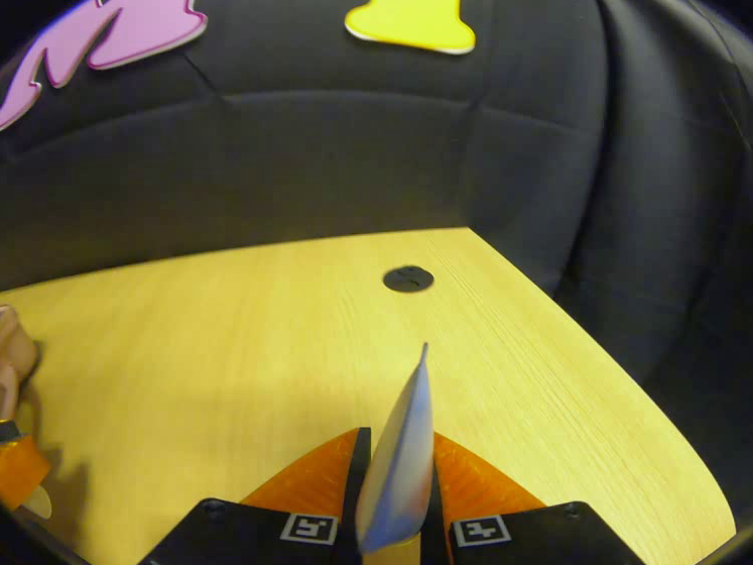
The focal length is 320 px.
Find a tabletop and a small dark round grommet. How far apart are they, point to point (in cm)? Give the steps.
Tabletop: at (225, 350), depth ~ 24.8 cm
Small dark round grommet: at (407, 278), depth ~ 34.8 cm
Gap across the image ~ 17.6 cm
Depth gap = 34.8 - 24.8 = 10.0 cm
Straight-line distance = sqrt(gap across the image**2 + depth gap**2) = sqrt(17.6**2 + 10.0**2) = 20.2 cm
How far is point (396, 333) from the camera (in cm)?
27.1
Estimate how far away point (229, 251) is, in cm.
40.9
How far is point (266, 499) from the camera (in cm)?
7.9
